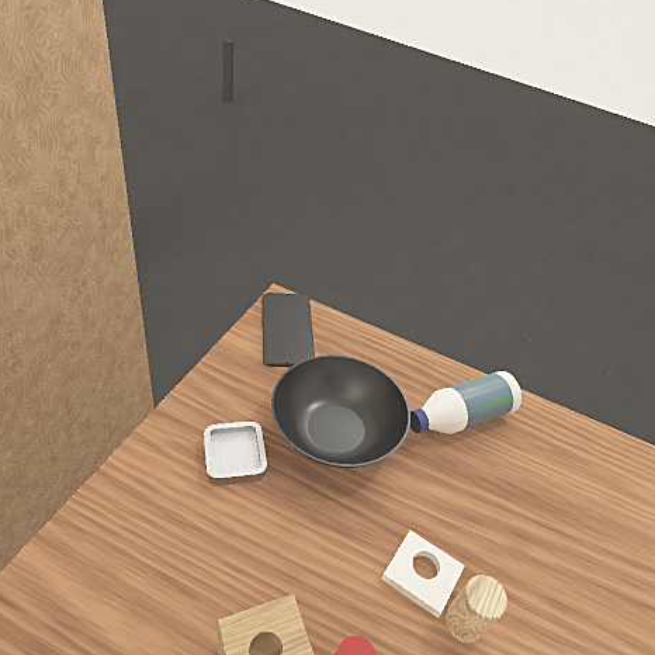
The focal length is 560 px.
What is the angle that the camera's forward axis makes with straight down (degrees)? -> 47°
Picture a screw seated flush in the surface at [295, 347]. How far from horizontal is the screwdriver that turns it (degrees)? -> 90°
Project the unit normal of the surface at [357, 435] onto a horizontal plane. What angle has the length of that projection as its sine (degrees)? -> 1°
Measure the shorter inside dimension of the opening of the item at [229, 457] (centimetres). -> 5.6 centimeters
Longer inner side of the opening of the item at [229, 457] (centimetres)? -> 6.3 centimeters
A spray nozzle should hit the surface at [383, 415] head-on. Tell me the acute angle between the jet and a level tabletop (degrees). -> 46°
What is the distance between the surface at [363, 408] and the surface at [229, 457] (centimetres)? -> 19.2 centimeters
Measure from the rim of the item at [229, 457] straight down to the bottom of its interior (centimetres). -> 1.0 centimeters
